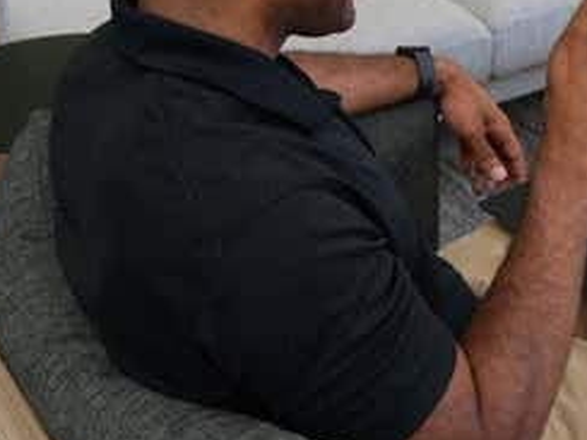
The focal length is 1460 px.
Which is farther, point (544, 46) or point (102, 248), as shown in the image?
point (544, 46)

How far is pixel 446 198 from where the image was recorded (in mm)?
2695

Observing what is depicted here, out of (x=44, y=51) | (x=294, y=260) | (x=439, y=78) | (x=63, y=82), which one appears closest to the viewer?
(x=294, y=260)

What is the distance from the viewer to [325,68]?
1.75 meters

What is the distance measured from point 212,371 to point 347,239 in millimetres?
134

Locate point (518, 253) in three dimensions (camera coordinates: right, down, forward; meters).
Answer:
(0.18, 0.03, 1.17)

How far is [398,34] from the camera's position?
2.51 meters

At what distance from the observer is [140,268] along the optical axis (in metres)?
1.06

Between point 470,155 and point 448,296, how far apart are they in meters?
0.42

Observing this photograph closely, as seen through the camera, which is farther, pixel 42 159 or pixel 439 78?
pixel 439 78

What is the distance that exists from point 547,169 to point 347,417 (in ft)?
0.91

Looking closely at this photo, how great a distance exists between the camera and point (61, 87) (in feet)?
4.10

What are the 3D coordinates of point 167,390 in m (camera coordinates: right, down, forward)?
(-0.09, 0.12, 1.10)

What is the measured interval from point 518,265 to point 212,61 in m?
0.29

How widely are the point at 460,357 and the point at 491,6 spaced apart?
62.7 inches

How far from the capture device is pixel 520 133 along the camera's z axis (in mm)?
2902

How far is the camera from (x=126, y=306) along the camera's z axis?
3.56 ft

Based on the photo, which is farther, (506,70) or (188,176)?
(506,70)

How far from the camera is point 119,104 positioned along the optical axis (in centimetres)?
112

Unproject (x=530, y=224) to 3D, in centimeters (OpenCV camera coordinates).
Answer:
(19, 0, 118)

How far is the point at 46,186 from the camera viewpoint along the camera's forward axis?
4.48ft

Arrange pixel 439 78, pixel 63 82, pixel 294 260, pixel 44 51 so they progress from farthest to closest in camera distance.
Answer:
pixel 44 51, pixel 439 78, pixel 63 82, pixel 294 260

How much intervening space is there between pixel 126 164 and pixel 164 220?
0.20ft
